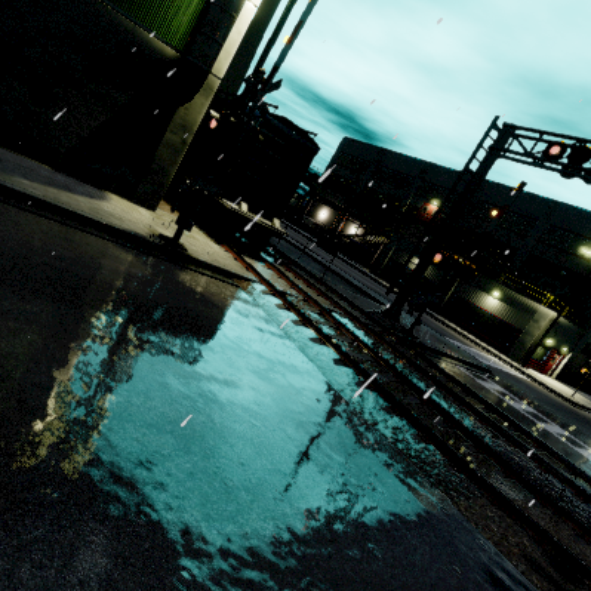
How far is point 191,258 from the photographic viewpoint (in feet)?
41.5

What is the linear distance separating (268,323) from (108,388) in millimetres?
6641

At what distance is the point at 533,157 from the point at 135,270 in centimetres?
1491

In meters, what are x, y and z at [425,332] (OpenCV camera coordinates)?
(6.63, 1.88, 26.27)

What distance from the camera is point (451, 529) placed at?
23.3 feet

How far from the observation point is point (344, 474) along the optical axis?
6.74 metres

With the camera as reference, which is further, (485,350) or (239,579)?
(485,350)

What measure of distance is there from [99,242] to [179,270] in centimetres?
222

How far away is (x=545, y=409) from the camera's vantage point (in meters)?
25.2

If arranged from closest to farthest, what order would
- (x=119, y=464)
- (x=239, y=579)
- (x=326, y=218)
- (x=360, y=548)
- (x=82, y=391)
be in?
(x=239, y=579), (x=119, y=464), (x=82, y=391), (x=360, y=548), (x=326, y=218)

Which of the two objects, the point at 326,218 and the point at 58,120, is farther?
the point at 326,218

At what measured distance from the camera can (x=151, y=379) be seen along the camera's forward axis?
19.8 ft

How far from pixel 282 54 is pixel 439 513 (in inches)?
404

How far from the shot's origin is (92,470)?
4045 mm

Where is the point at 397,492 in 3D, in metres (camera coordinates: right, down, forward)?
(1.39, 2.79, 7.19)

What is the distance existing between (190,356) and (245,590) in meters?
3.95

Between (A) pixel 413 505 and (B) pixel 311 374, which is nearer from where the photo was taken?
(A) pixel 413 505

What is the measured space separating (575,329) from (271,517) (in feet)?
150

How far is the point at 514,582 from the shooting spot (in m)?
6.74

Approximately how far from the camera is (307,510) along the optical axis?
545 cm

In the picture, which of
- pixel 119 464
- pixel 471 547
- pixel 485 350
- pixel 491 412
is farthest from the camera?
pixel 485 350

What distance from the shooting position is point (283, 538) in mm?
4776

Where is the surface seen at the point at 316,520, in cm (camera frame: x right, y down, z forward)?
(18, 243, 537)
